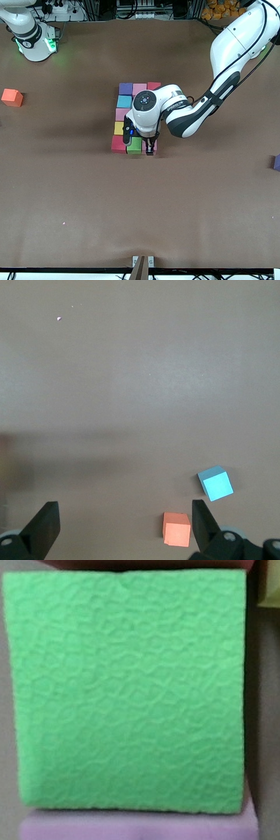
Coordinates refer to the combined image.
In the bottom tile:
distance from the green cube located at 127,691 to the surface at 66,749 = 21 mm
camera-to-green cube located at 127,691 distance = 108 mm
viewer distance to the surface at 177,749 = 107 mm
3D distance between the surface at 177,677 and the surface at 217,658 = 10 mm
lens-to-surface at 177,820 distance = 111 mm
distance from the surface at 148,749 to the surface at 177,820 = 20 mm
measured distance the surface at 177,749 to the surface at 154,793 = 13 mm
